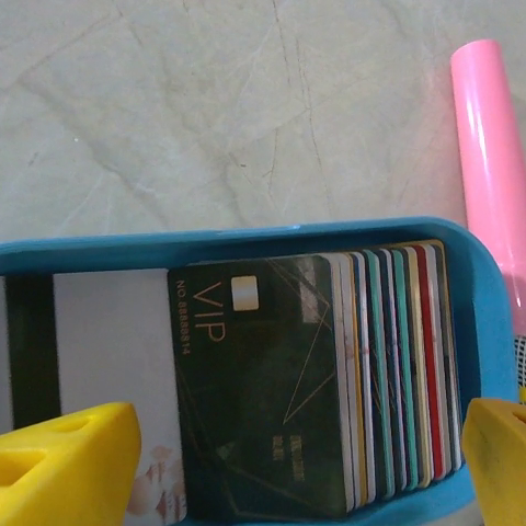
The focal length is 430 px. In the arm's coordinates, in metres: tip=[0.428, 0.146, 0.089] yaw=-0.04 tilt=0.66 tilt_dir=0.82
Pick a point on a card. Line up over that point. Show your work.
Card: at (260, 351)
Spot straight below the gripper: (229, 377)
Gap right in the picture ≈ 0.010 m
Gap up in the picture ≈ 0.008 m
Picture right, in the arm's axes = (cos(yaw), sin(yaw)) = (cos(-0.04), sin(-0.04)) = (0.999, -0.040)
Picture up, in the arm's axes = (-sin(yaw), cos(yaw)) = (0.040, 0.999)
Move = gap right · picture right + gap up · picture up = 0.010 · (0.999, -0.040) + 0.008 · (0.040, 0.999) = (0.010, 0.008) m
Goal = tip + move = (0.428, 0.146) + (0.010, 0.008) = (0.438, 0.154) m
Length of the move = √(0.010² + 0.008²) = 0.013 m
Lined up already (within 0.02 m)? 0.013 < 0.02, so yes
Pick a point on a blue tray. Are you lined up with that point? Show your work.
Blue tray: at (479, 295)
Spot straight below the gripper: (229, 377)
Gap right in the picture ≈ 0.093 m
Gap up in the picture ≈ 0.025 m
Picture right, in the arm's axes = (cos(yaw), sin(yaw)) = (cos(-0.04), sin(-0.04)) = (0.999, -0.040)
Picture up, in the arm's axes = (-sin(yaw), cos(yaw)) = (0.040, 0.999)
Move = gap right · picture right + gap up · picture up = 0.093 · (0.999, -0.040) + 0.025 · (0.040, 0.999) = (0.094, 0.021) m
Goal = tip + move = (0.428, 0.146) + (0.094, 0.021) = (0.522, 0.167) m
Length of the move = √(0.094² + 0.021²) = 0.096 m
Lined up (within 0.02 m)? 0.096 ≥ 0.02, so no
